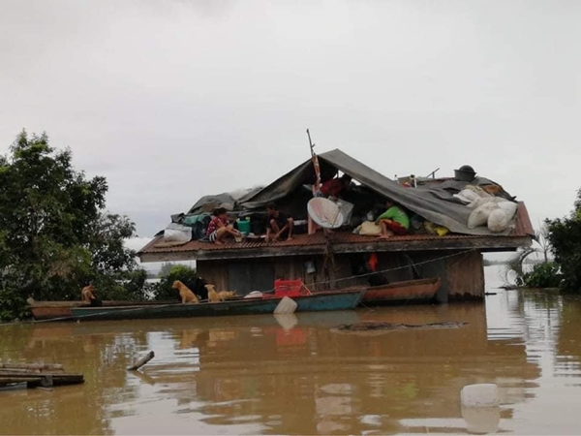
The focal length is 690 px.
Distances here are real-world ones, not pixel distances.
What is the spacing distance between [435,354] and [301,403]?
2620 millimetres

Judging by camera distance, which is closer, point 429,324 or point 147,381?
point 147,381

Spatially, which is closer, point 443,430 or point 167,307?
point 443,430

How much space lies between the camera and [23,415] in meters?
5.49

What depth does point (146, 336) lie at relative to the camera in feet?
36.7

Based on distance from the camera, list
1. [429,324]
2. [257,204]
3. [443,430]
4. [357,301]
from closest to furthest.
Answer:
[443,430] → [429,324] → [357,301] → [257,204]

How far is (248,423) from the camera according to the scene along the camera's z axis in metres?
4.93

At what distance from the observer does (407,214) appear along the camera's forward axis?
15.2 m

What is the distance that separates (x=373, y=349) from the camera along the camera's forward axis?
8.13 m

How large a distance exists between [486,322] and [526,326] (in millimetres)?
758

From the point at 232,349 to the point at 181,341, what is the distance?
153 centimetres

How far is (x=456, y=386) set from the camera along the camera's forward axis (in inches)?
230

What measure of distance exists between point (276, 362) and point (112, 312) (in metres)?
7.50

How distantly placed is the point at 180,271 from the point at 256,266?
4640 mm

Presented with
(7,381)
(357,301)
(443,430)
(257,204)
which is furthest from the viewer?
(257,204)

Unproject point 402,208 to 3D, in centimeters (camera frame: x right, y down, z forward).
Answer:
(248, -20, 1527)

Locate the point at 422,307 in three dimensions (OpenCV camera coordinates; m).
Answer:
(2.66, 1.80, 13.86)

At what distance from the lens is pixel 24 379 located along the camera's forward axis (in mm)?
6383

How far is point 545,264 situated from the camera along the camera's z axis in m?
22.1

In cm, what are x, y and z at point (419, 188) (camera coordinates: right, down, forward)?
(312, -71, 1664)

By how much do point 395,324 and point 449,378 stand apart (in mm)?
4517

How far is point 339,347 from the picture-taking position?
844 centimetres

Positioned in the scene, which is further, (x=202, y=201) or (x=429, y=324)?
(x=202, y=201)
